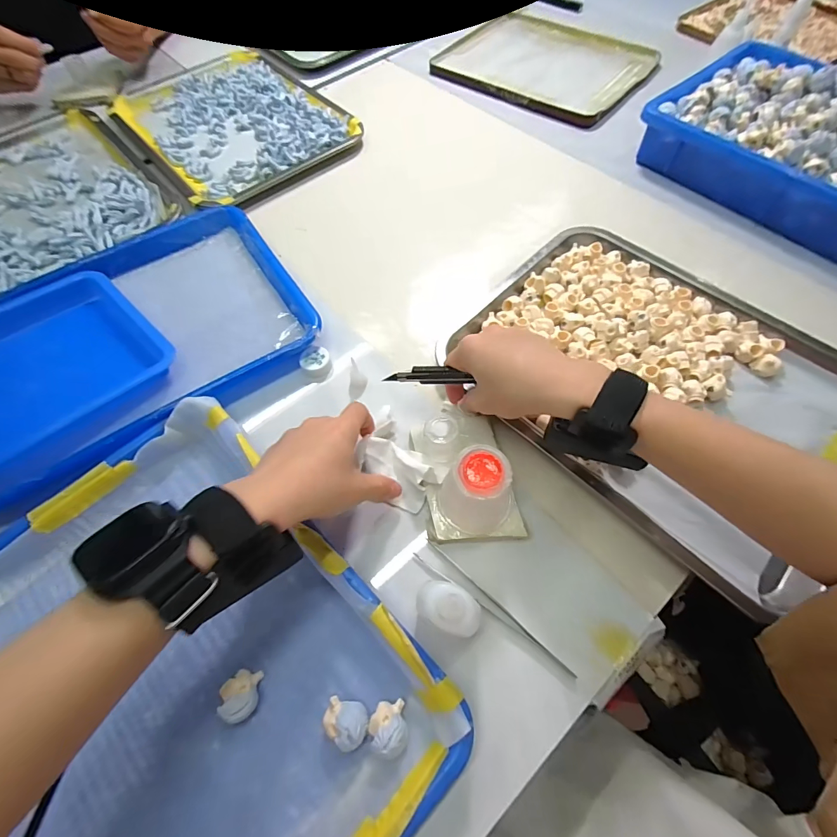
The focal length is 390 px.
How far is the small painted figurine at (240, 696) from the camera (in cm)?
25.0
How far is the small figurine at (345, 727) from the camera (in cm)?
24.3
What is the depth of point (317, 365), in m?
0.370
